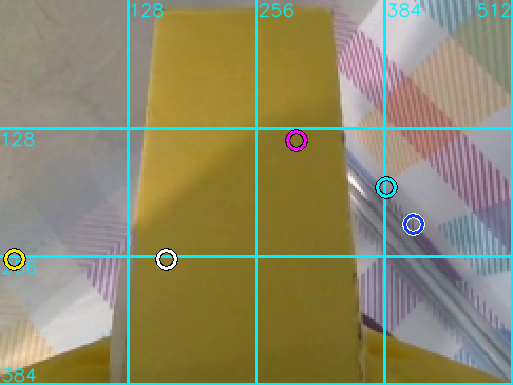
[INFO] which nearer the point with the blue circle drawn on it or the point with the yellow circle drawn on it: the point with the yellow circle drawn on it
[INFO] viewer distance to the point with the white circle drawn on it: 7.0 centimetres
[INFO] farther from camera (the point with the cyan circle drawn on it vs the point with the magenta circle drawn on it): the point with the cyan circle drawn on it
